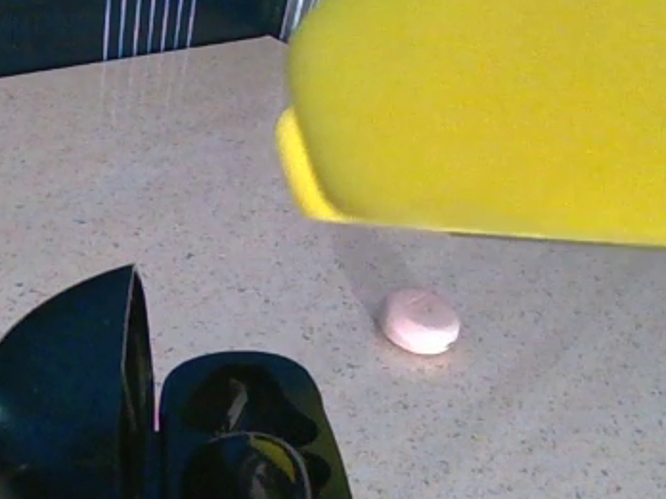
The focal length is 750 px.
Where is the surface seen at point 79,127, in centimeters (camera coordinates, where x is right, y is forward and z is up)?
(-20.1, 57.9, 9.7)

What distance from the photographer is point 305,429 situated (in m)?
0.088

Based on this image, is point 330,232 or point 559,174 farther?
point 330,232

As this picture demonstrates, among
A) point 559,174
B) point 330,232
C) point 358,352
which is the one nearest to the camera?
point 559,174

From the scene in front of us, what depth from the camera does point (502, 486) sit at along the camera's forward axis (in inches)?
14.64

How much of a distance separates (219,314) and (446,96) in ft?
1.282

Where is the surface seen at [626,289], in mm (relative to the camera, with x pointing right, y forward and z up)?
(218, 578, -31)

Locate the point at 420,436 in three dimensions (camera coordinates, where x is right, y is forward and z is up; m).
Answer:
(0.045, 0.387, -0.097)

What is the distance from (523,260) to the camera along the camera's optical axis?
57.6 cm

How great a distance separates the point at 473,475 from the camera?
1.228ft

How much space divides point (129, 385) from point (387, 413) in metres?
0.338

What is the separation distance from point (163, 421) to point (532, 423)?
370 mm

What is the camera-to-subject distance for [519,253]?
583 millimetres

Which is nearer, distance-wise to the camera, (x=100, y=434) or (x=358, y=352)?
(x=100, y=434)

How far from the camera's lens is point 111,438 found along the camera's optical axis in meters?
0.059

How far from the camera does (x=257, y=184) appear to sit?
0.573 metres

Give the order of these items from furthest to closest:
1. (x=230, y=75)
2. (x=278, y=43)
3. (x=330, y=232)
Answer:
(x=278, y=43), (x=230, y=75), (x=330, y=232)

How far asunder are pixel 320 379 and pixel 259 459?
341 millimetres

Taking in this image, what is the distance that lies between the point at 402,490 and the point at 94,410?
1.028 ft

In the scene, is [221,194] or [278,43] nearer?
[221,194]

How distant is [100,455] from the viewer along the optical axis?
0.190ft

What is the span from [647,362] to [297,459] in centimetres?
48.2

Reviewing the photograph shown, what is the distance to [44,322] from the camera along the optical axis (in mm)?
73
